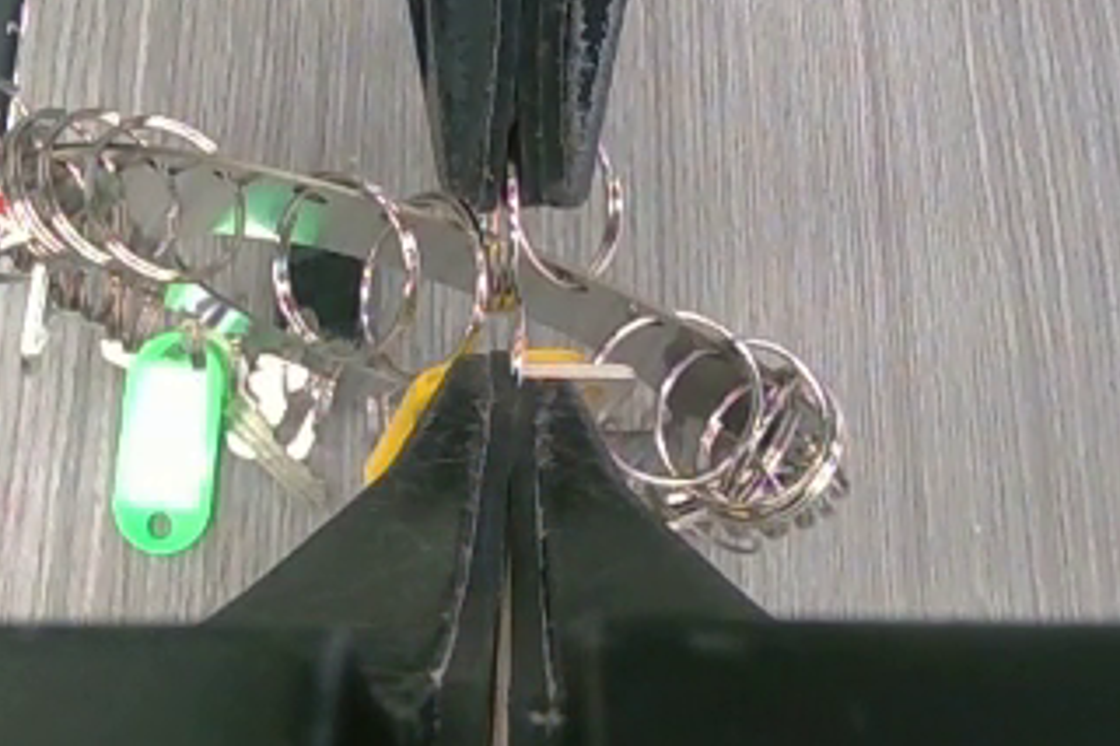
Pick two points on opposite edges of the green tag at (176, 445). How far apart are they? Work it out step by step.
True size ≈ 2.3 cm
Endpoints: (119, 439), (223, 451)
Size in the image = √((223 - 119)² + (451 - 439)²) = 105 px
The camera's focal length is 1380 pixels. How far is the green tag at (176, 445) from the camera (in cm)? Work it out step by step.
Depth = focal length · true size / size in the image = 1380 · 2.3 / 105 = 30.2 cm
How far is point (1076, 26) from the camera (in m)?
0.407
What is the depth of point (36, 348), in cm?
31.1
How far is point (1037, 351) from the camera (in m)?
0.374
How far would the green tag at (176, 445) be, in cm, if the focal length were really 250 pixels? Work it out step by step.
Depth = focal length · true size / size in the image = 250 · 2.3 / 105 = 5.5 cm
